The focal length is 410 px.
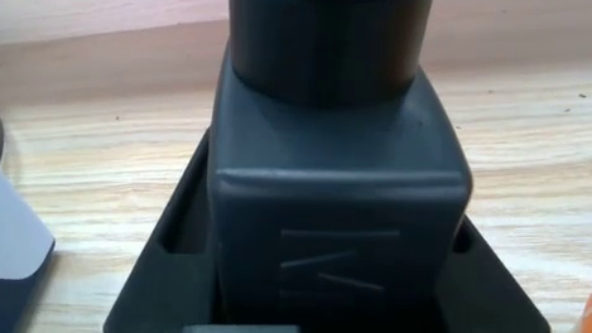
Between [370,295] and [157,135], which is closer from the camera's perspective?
[370,295]

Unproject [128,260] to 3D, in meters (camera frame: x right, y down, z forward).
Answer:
(-0.074, 0.041, 0.181)

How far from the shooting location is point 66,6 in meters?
0.385

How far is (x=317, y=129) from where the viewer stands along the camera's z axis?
0.063 m

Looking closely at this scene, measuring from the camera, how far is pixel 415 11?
6.2 centimetres

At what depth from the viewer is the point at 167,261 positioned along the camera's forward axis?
2.99 inches

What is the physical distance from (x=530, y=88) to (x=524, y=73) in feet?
0.054

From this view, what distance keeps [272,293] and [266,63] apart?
3.7 centimetres

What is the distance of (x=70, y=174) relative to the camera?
0.762 ft

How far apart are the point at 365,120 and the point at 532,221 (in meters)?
0.136

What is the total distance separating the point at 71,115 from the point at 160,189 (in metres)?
0.123

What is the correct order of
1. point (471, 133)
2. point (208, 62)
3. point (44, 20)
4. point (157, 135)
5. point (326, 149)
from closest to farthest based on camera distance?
point (326, 149) → point (471, 133) → point (157, 135) → point (208, 62) → point (44, 20)

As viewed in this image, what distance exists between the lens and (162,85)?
0.296 meters

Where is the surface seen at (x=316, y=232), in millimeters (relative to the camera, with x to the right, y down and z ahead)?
(3, 10, 61)

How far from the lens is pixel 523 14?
298mm

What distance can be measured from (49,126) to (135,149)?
0.272ft

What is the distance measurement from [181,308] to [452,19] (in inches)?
11.88

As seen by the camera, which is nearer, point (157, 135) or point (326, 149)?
point (326, 149)

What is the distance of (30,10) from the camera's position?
389 mm

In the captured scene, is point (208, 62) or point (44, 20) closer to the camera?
point (208, 62)

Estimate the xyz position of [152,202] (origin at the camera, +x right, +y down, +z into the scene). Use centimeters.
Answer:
(-7.3, 1.8, 20.6)

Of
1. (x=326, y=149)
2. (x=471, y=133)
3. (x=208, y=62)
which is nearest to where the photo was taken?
(x=326, y=149)

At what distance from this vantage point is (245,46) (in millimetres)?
66
